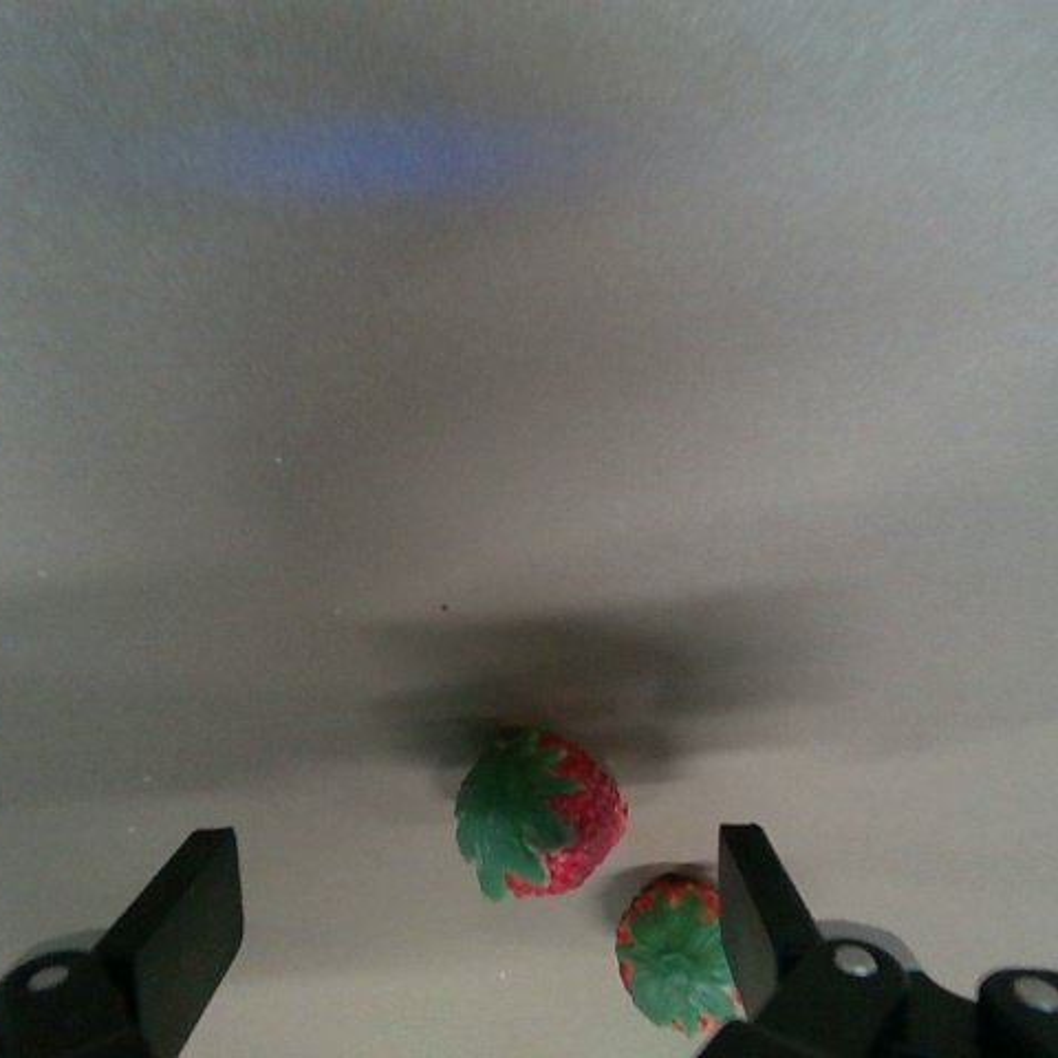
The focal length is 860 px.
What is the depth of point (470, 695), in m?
0.167
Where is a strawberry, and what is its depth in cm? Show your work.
Location: (543, 816)
Opposite edges: (477, 872), (591, 758)
Span in pixels = sqrt((591 - 477)^2 + (872 - 758)^2) = 161 px
Actual span: about 3.0 cm
Distance = focal length * actual span / span in pixels = 860 * 3.0 / 161 = 16.0 cm
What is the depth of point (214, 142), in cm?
11.2
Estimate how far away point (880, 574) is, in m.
0.150
